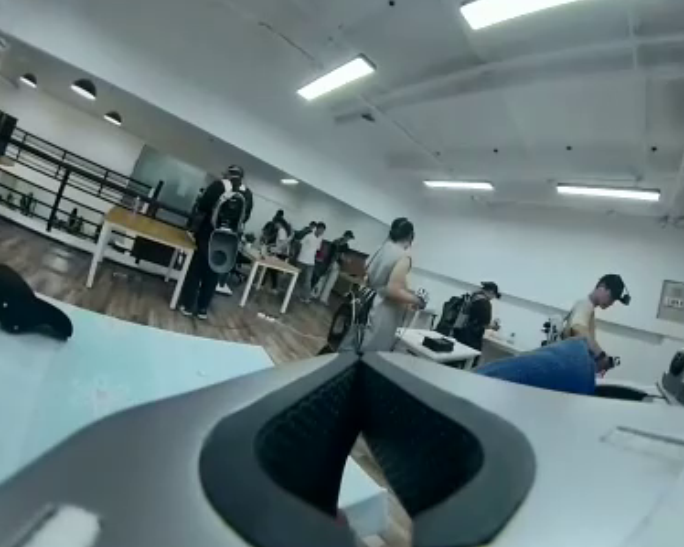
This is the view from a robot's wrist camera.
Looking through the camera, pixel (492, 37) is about 1.76 metres away.
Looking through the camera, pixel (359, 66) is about 1.93 metres away.
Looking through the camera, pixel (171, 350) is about 0.88 metres away.
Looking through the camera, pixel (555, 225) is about 3.85 metres away.
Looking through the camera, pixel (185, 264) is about 2.79 metres away.
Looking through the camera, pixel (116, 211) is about 2.64 metres away.
